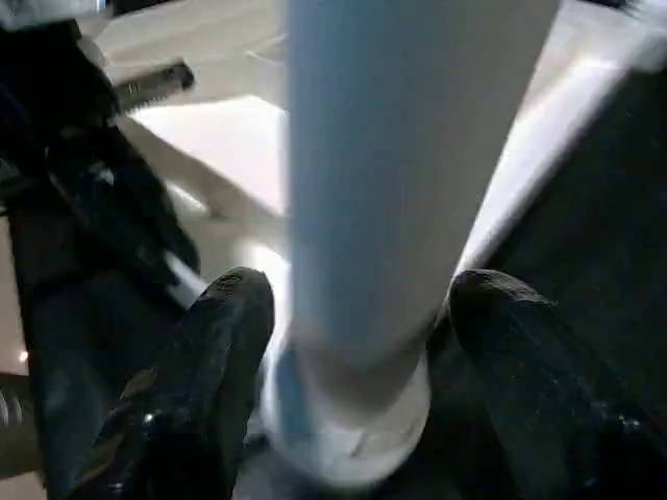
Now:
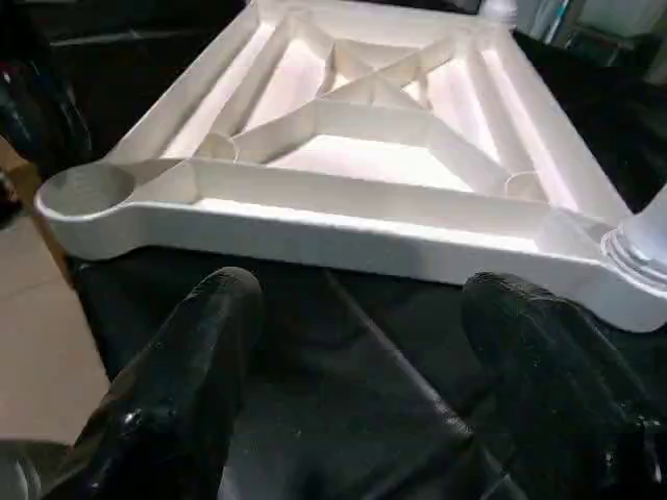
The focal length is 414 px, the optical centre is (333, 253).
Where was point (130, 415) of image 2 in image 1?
on the gripper
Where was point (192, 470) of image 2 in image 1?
on the gripper
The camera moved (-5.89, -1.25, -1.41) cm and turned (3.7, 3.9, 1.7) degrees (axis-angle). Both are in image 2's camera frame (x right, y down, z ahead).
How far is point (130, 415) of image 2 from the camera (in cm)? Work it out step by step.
Match in image 1: it moves with the camera, so can't triangulate
Depth ≈ 5.7 cm
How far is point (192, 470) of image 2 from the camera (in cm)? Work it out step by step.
Match in image 1: it moves with the camera, so can't triangulate
Depth ≈ 6.0 cm
